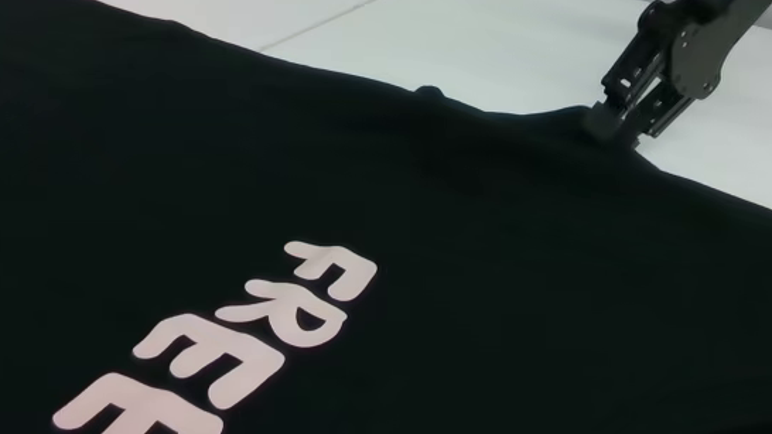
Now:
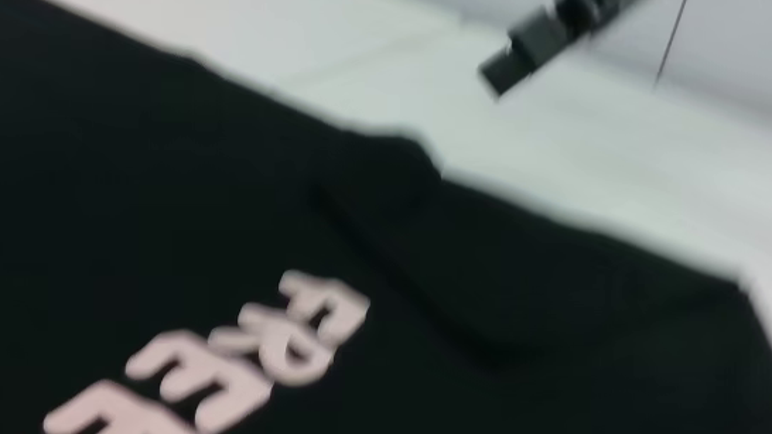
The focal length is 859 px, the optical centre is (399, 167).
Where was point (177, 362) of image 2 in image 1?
[184, 345]
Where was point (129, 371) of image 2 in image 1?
[136, 355]
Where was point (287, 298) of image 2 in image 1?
[294, 263]
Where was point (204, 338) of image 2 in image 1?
[210, 318]
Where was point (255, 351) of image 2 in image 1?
[264, 322]
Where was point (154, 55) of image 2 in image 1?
[137, 31]
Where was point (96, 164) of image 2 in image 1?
[86, 149]
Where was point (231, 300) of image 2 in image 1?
[234, 275]
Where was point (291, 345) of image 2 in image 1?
[301, 313]
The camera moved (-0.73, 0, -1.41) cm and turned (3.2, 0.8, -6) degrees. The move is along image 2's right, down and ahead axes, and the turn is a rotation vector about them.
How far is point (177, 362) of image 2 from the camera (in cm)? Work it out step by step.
Match in image 1: (184, 345)
Lens distortion: small
With the camera's turn undone = (184, 345) rotated by (-3.2, -0.8, 6) degrees = (148, 372)
Shift in x = 148 - 177 = -29 px
Pixels from centre = 148 - 399 = -251 px
Depth = (focal length * move right - pixels from centre * move ahead) / shift = (859 * (-0.73) - (-251) * (-1.41)) / (-29) = (-627.07 - 353.91) / (-29) = -980.98 / (-29) = 33.8 cm
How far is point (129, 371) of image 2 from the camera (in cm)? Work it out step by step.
Match in image 1: (136, 355)
Lens distortion: small
With the camera's turn undone = (136, 355) rotated by (-3.2, -0.8, 6) degrees = (98, 377)
Shift in x = 98 - 129 = -31 px
Pixels from centre = 98 - 399 = -301 px
Depth = (focal length * move right - pixels from centre * move ahead) / shift = (859 * (-0.73) - (-301) * (-1.41)) / (-31) = (-627.07 - 424.41) / (-31) = -1051.48 / (-31) = 33.9 cm
